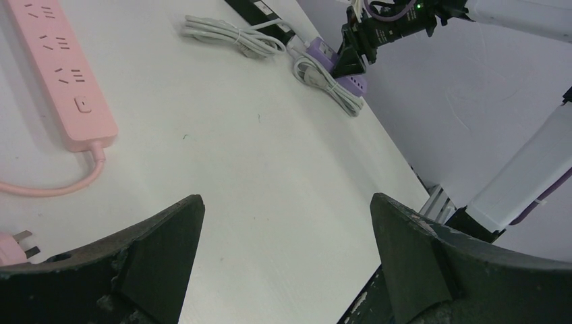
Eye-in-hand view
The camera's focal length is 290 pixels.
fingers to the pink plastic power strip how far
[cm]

Measured from the fingertips, the pink plastic power strip is 23.9 centimeters away.

